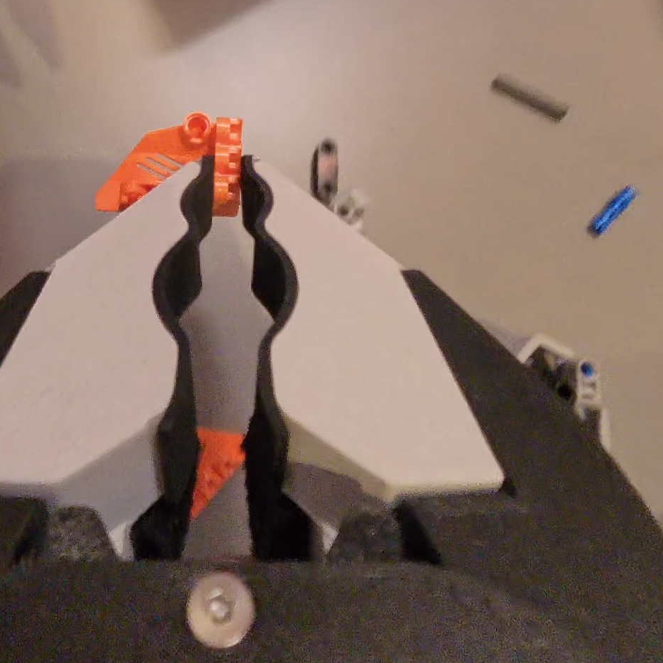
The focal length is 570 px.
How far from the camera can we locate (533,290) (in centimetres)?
23.6

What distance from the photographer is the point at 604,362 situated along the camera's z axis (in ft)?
0.79

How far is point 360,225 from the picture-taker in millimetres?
210

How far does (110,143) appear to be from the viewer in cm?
19.2

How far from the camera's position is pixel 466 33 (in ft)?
0.77

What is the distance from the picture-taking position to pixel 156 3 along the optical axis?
0.20 meters

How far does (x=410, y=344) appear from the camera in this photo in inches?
3.41
